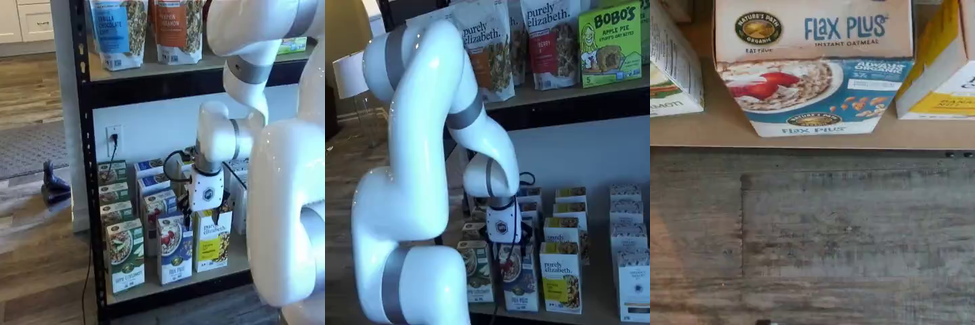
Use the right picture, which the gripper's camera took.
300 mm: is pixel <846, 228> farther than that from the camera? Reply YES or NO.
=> YES
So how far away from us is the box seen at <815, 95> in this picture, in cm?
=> about 31.2 cm
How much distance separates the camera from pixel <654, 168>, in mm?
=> about 529 mm
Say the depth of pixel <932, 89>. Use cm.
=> about 32.6 cm
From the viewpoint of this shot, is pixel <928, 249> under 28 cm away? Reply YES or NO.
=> NO
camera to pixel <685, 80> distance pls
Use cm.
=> about 38.3 cm
